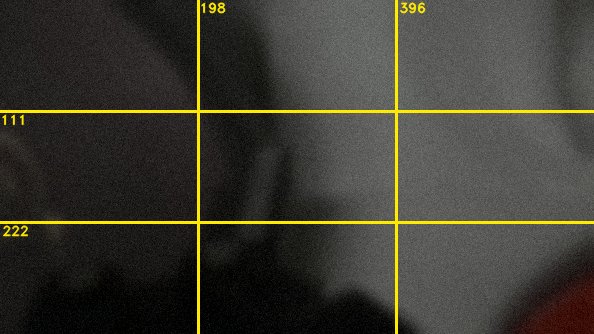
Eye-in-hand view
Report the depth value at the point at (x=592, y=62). 29.5 cm.
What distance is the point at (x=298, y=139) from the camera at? 32.8 cm.
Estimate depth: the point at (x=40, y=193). 36.1 cm.
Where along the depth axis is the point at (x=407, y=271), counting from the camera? 35.6 cm.
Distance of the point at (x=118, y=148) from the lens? 34.3 cm.
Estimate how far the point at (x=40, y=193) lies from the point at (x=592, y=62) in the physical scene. 24.6 cm.
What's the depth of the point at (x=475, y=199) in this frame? 33.3 cm.
